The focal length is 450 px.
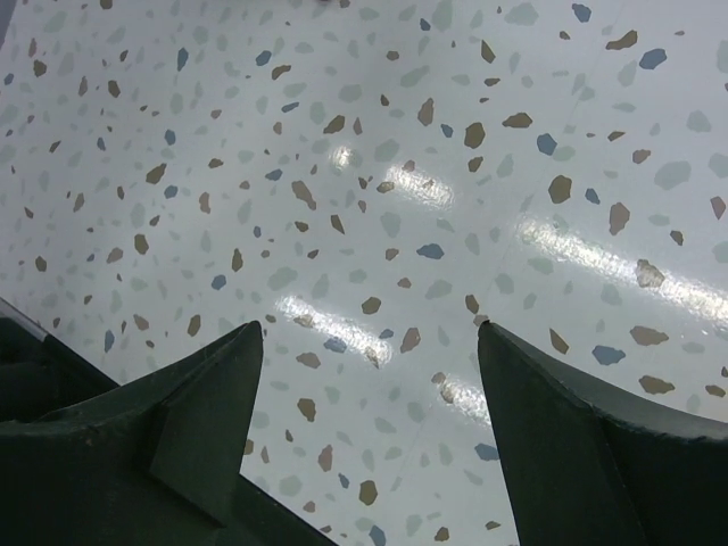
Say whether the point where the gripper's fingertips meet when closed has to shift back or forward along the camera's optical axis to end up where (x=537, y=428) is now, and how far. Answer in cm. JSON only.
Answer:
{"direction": "back", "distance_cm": 5.3}

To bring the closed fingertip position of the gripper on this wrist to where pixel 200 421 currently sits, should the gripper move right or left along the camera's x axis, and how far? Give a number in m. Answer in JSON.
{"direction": "left", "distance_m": 0.036}

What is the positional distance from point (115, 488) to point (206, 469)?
0.037 metres

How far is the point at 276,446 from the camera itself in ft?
1.187

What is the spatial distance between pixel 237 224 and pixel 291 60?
0.144 m

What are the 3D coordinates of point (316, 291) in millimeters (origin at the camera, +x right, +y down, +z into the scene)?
(-45, 9, 356)

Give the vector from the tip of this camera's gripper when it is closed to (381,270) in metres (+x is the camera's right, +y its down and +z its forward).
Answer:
(0.008, -0.025, 0.189)

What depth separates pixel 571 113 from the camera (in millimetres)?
299

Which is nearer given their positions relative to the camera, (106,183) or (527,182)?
(527,182)

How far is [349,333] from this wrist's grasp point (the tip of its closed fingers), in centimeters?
19.8

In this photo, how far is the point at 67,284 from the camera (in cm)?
44.6

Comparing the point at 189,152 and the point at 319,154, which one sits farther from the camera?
the point at 189,152

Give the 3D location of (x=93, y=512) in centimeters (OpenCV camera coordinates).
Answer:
(-4.0, 3.3, 6.3)

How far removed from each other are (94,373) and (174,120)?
0.254m

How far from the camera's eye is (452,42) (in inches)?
12.90

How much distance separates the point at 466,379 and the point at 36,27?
57.0 centimetres

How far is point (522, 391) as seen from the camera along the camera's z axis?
0.347 feet

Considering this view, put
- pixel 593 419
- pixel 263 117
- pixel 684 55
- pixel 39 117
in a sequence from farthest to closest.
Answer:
pixel 39 117
pixel 263 117
pixel 684 55
pixel 593 419

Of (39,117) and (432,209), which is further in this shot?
(39,117)

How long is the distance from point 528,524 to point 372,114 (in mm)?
308

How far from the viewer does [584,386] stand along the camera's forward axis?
0.090m

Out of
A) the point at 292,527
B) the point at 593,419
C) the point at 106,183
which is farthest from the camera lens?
the point at 106,183

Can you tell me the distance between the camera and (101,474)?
0.062 metres

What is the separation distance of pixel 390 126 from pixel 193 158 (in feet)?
0.606

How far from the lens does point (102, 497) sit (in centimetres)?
6.3

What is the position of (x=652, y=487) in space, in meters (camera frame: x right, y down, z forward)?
(0.036, 0.027, 0.057)

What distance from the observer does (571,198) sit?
298mm
